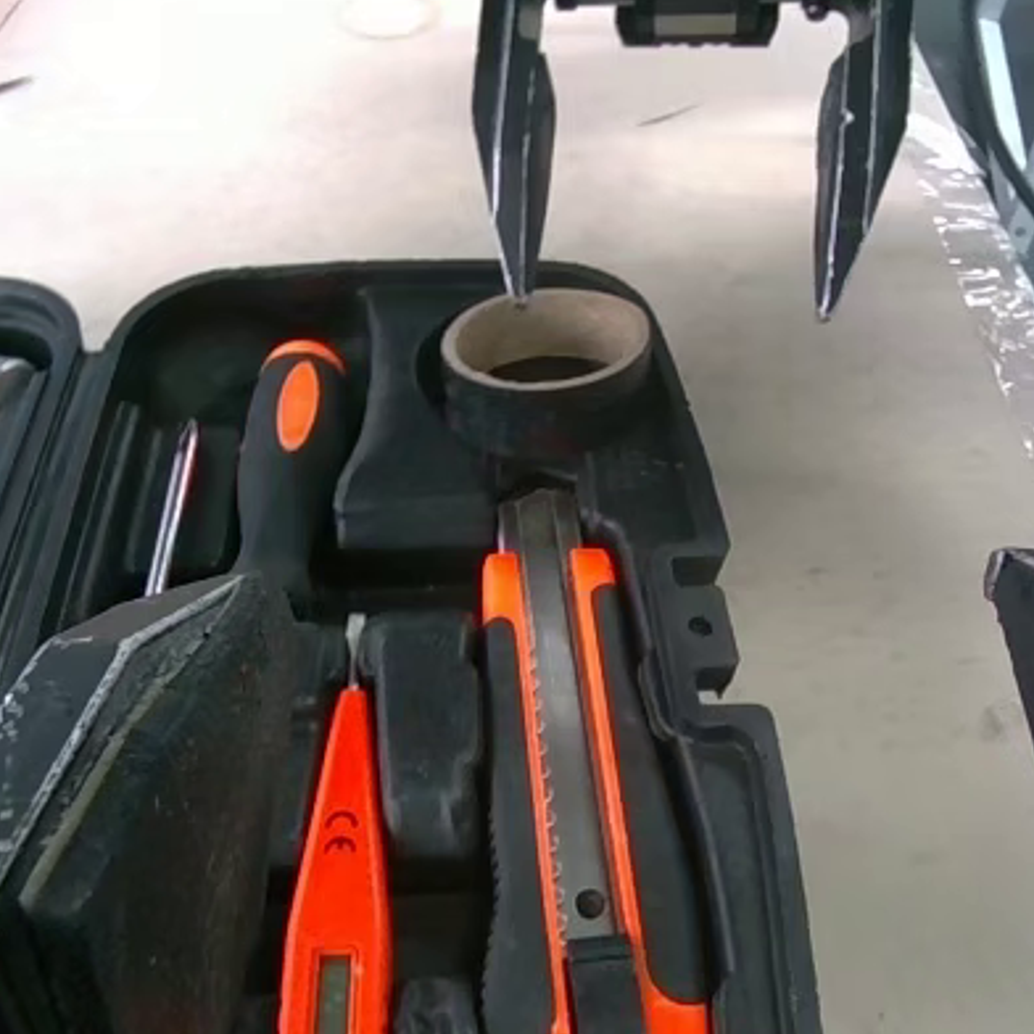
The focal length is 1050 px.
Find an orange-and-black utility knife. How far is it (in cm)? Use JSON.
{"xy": [597, 1016], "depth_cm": 16.3}
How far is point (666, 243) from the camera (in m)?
0.312
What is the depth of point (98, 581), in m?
0.210
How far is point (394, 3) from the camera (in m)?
0.424
